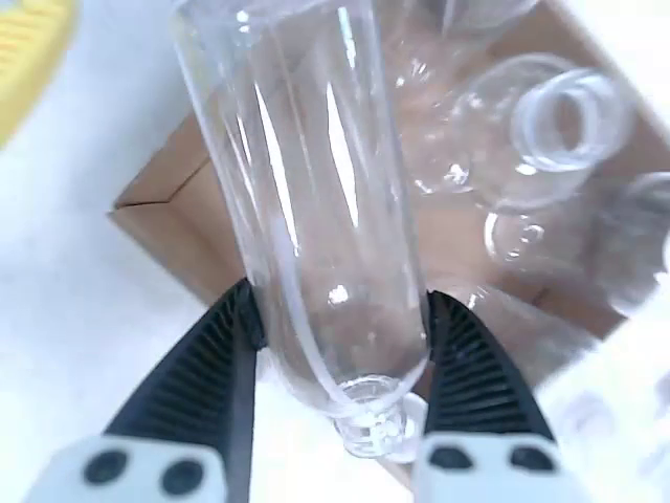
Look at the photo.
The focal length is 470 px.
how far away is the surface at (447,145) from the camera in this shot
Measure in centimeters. 23.4 centimetres
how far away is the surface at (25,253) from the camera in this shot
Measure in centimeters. 22.4 centimetres
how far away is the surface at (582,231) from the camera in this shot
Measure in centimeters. 24.3 centimetres
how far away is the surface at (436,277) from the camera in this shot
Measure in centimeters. 23.9 centimetres
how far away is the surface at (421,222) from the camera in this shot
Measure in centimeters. 23.8 centimetres
